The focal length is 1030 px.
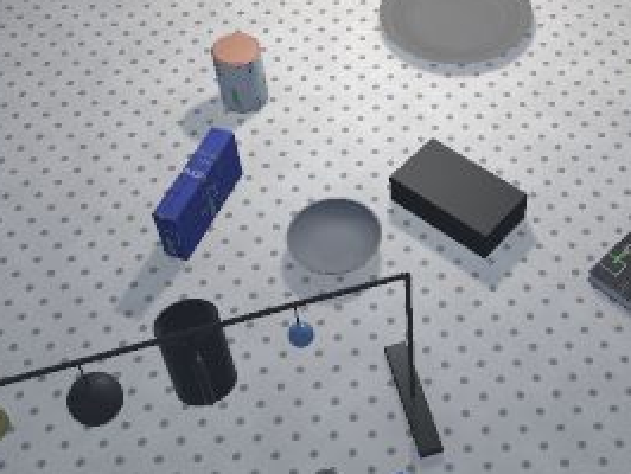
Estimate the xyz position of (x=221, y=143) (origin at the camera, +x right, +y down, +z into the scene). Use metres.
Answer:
(-0.131, -0.134, 1.494)

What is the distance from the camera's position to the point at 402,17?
1.751 metres

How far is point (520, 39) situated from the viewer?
1.677m

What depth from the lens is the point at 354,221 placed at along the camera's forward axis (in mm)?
1493

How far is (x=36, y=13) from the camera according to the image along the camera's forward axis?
6.053 ft

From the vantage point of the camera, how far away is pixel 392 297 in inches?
55.89

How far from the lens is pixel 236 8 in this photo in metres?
1.813

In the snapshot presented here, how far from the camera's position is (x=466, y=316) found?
1389 millimetres

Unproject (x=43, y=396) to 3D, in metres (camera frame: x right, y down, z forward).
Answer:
(-0.339, 0.201, 1.383)

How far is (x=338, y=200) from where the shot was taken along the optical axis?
4.903ft

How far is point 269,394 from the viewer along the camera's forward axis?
53.15 inches

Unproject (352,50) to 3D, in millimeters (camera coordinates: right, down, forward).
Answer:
(61, -311, 1724)
